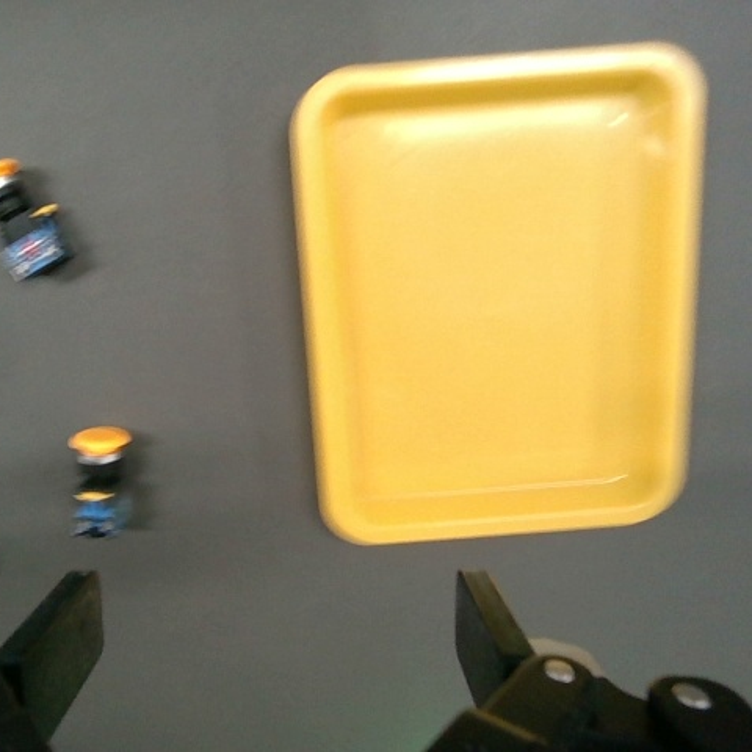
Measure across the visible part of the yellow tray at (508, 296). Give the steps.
Actual size ≈ 33.6 cm
Edge pixels: (492, 56), (530, 532)
Apparent size = √((530 − 492)² + (532 − 56)²) = 478 px
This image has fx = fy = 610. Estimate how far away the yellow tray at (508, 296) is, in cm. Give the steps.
Depth = focal length × actual size / apparent size = 610 × 33.6 / 478 = 42.9 cm
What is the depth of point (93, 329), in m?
0.457
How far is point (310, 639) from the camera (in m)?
0.512
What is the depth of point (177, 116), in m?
0.423
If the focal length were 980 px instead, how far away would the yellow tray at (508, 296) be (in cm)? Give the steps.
Depth = focal length × actual size / apparent size = 980 × 33.6 / 478 = 68.9 cm
